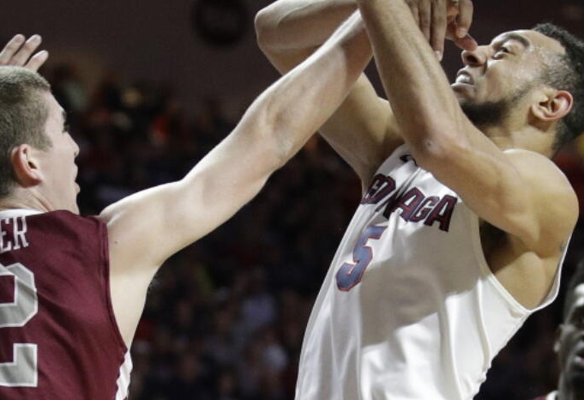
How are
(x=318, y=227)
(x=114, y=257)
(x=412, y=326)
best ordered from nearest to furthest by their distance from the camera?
(x=114, y=257)
(x=412, y=326)
(x=318, y=227)

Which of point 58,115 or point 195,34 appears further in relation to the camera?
point 195,34

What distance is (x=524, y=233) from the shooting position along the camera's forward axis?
12.0 ft

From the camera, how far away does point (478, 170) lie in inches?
137

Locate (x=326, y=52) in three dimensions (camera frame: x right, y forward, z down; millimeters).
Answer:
(84, 3452, -362)

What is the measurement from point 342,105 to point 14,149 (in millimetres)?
1359

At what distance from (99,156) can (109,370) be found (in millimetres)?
10780

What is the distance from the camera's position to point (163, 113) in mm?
15622

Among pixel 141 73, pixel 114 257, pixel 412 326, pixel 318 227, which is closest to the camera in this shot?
pixel 114 257

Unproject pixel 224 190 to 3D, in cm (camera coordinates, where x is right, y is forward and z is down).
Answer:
(-15, 316, -2)

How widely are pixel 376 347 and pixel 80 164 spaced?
10.2 m

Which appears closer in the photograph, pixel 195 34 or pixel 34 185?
pixel 34 185

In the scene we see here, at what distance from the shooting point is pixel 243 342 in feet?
40.5

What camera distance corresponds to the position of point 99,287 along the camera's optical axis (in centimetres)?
302

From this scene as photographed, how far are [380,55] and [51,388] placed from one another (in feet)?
3.74

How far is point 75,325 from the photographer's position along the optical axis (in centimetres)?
298

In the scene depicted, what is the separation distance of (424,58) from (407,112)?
140mm

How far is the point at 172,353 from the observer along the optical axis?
11507 millimetres

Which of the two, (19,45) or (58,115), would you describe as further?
(19,45)

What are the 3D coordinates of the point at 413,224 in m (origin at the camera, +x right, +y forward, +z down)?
(0.33, 3.81, 0.07)

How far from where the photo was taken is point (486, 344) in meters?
3.80

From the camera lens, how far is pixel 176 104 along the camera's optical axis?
16.0 m

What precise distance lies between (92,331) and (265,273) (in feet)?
34.9
